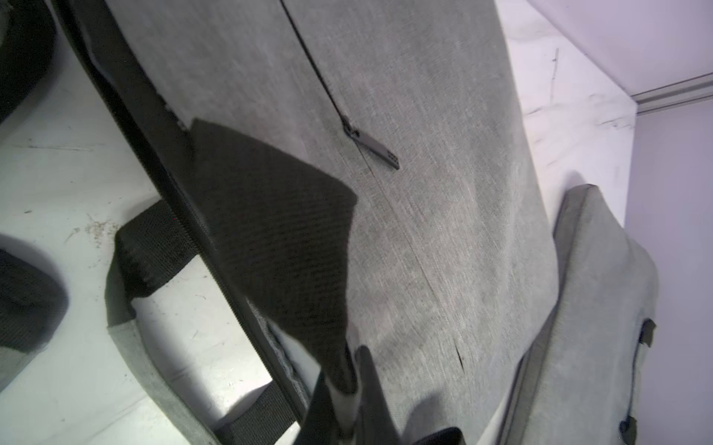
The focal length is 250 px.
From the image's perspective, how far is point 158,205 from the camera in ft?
0.46

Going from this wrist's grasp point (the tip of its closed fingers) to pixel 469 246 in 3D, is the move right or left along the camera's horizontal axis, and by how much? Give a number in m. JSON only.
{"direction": "right", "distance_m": 0.082}

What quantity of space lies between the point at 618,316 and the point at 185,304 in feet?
1.72

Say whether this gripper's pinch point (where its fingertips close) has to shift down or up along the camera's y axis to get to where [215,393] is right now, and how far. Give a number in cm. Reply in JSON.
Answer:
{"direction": "down", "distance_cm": 5.6}

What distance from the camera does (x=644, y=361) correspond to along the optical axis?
0.41 m

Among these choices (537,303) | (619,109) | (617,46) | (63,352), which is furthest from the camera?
(619,109)

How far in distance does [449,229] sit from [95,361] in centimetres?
21.7

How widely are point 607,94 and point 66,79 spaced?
648 millimetres

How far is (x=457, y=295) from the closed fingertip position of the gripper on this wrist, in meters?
0.10

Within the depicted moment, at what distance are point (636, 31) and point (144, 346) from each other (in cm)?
64.8

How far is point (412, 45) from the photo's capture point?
0.16 m

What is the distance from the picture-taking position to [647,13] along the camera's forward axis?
327 millimetres

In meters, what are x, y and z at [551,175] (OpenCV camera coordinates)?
(0.269, -0.056, 0.337)

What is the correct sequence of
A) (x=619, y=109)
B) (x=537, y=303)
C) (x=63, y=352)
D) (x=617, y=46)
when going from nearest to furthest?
1. (x=63, y=352)
2. (x=537, y=303)
3. (x=617, y=46)
4. (x=619, y=109)

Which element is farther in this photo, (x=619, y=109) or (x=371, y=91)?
(x=619, y=109)

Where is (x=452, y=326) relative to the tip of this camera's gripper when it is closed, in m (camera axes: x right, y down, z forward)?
(0.067, 0.017, 0.072)

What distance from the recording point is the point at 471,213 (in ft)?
0.58

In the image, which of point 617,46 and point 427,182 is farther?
point 617,46

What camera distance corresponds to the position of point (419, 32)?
162 millimetres

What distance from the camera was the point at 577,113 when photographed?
1.202 ft

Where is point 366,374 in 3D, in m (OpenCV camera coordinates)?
(0.004, 0.045, 0.077)

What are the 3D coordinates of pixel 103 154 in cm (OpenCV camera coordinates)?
(-13.5, -3.3, 13.5)

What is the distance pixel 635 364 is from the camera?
0.39 m

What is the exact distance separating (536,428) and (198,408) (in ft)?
1.13

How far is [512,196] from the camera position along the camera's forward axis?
0.22 m

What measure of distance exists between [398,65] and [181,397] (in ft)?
0.76

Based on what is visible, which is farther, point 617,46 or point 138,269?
point 617,46
